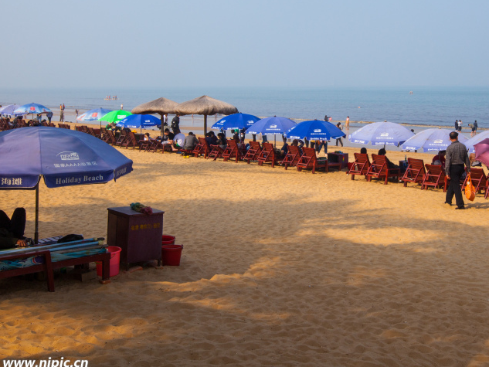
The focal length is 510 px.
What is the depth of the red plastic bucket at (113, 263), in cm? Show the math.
Edge pixels: (110, 246), (110, 276)
True size ≈ 35.9 cm
Apparent size = 276 − 246 = 30 px
Distance = focal length × true size / apparent size = 510 × 35.9 / 30 = 610.3 cm
